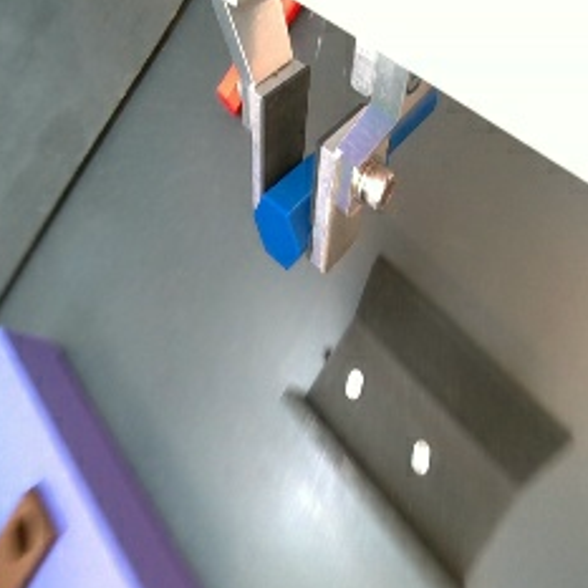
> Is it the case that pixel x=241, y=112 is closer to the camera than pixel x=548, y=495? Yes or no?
no
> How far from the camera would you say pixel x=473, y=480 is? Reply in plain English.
It's about 9.0 inches away.
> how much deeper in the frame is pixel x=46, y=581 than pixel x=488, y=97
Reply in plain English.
By about 6.7 inches.
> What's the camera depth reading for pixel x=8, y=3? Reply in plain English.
Close to 12.5 inches.
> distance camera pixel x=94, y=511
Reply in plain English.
The camera is 9.5 inches from pixel x=94, y=511.
